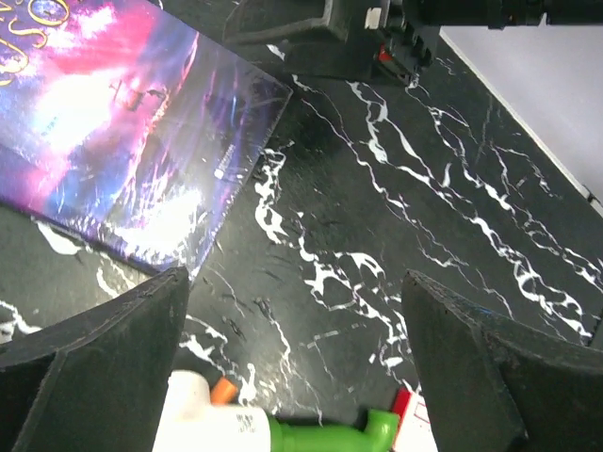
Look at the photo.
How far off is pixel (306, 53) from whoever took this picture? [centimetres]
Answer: approximately 27.0 centimetres
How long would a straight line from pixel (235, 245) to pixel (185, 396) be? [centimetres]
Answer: approximately 9.5 centimetres
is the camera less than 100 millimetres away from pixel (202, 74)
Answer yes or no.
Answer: no
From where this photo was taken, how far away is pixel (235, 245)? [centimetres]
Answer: approximately 26.1 centimetres
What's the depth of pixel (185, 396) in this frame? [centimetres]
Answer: approximately 20.2 centimetres
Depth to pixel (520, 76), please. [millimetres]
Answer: approximately 383 millimetres
